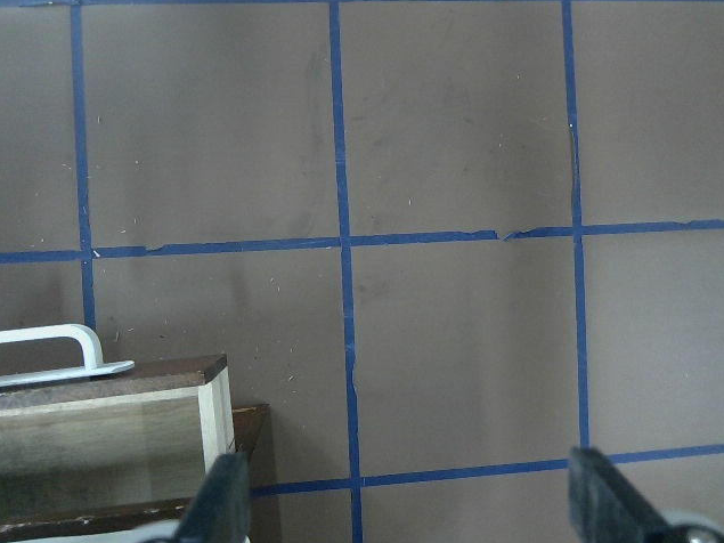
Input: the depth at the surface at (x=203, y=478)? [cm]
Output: 38.4 centimetres from the camera.
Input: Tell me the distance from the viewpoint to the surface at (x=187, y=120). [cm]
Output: Around 50.5 centimetres.
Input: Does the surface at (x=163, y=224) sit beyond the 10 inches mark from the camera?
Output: Yes.
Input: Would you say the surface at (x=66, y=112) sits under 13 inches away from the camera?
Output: No.
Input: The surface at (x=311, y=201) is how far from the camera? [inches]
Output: I'd estimate 20.3 inches.
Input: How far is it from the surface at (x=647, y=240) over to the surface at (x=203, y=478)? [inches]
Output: I get 18.8 inches.
